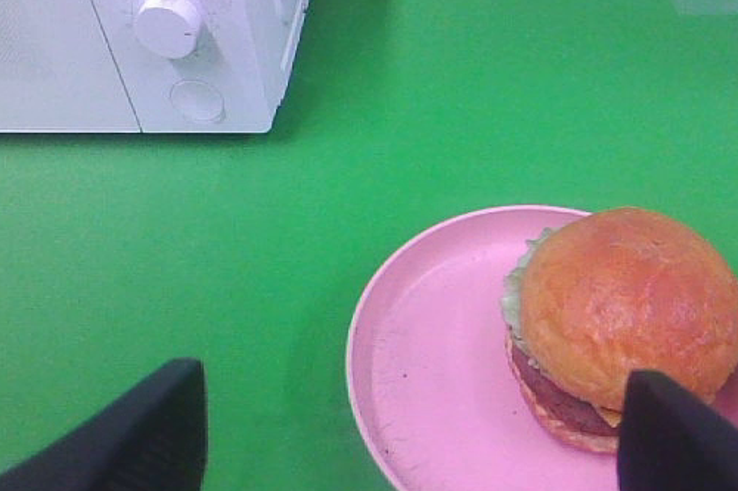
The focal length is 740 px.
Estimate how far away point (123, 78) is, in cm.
48.5
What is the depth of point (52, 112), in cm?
50.8
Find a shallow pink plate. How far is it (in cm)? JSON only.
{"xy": [434, 400], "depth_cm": 38.5}
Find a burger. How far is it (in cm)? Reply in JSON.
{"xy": [620, 317], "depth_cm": 31.3}
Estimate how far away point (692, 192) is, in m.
0.492
